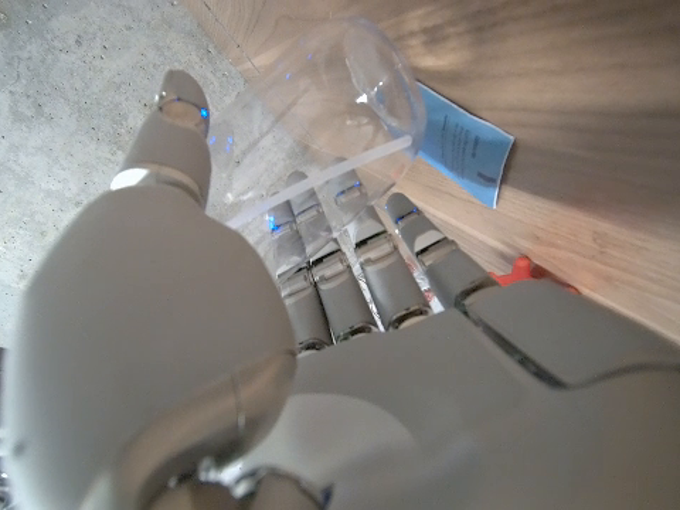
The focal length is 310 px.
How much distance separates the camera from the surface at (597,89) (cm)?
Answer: approx. 10.3 centimeters
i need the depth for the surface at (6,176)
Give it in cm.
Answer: approx. 57.5 centimeters
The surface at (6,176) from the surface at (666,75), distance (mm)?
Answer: approx. 917 millimeters
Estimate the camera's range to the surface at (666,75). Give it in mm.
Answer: approx. 88 millimeters
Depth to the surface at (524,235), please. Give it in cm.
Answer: approx. 20.8 centimeters
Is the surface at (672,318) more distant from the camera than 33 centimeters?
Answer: no
